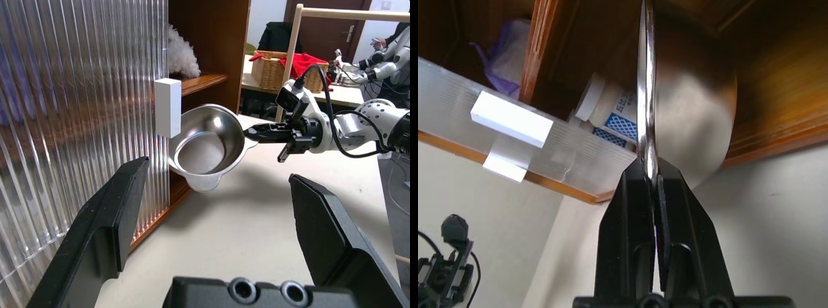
> Depth check: is the spot at (x=489, y=163) in front of the purple box at (x=502, y=55) from the camera's point of view? (Y/N)
N
> How far back is the spot at (x=506, y=60) relative to the spot at (x=699, y=226), as seen by the camera?
about 289 millimeters
> Is the spot at (x=484, y=26) or is the spot at (x=648, y=242) the farther one from the camera?
the spot at (x=484, y=26)
> Guess how far the spot at (x=459, y=243) is from the lens.
about 359 millimeters
> Estimate the camera's range to the spot at (x=793, y=152).
about 170 millimeters
> how far is it the purple box at (x=502, y=55) to the spot at (x=489, y=163)
about 153 millimeters
